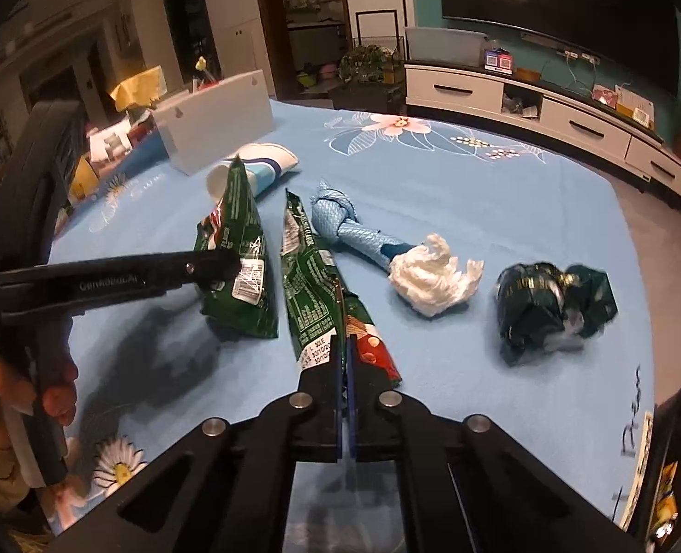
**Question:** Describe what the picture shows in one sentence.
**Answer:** Black grippers reach over a cloth-covered table holding green snack wrappers, a crumpled white tissue, a knotted rope and a tipped-over cup, with a long white cabinet in the background.

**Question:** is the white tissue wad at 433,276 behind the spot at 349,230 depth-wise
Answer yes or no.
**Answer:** No.

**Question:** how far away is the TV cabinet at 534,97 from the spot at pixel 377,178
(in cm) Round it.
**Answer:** 156

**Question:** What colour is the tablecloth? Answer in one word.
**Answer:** Blue

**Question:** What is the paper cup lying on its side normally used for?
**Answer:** It is normally used for holding a drink.

